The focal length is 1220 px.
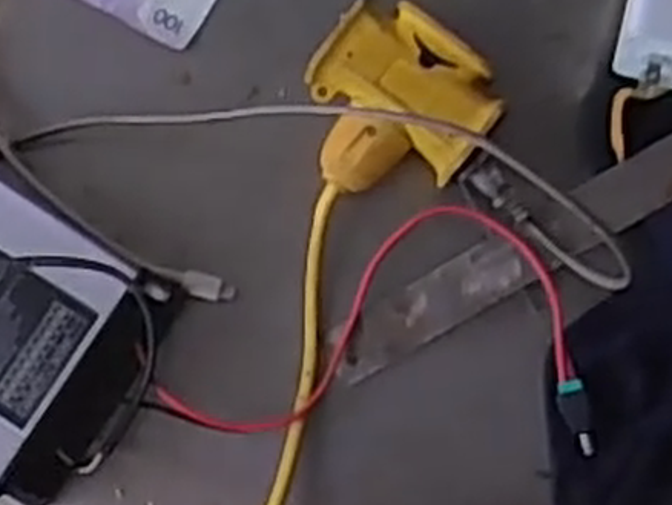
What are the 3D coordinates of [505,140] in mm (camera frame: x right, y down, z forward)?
(79, -52, 572)

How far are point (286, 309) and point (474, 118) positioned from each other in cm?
12.0

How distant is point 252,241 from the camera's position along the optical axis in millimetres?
554

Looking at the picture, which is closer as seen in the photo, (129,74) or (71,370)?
(71,370)

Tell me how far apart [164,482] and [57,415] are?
63 mm

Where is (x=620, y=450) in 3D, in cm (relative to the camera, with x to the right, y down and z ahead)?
(12.4, 8.6, 54.4)

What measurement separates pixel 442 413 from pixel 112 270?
0.162m

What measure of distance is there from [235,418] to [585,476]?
156 millimetres

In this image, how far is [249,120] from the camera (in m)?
0.550

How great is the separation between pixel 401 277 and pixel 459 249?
29 millimetres

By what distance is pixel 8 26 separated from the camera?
0.572 meters

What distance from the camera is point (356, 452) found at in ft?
1.804

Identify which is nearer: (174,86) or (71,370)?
(71,370)

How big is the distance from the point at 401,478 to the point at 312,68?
0.186 meters

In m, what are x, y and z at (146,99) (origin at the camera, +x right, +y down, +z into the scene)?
(-0.088, -0.071, 0.563)

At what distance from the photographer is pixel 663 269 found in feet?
1.793

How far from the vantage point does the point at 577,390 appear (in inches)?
21.51

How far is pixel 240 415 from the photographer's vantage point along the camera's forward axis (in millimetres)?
547

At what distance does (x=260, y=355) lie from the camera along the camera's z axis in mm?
552

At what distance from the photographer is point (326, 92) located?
553mm

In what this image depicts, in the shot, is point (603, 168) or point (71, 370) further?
point (603, 168)
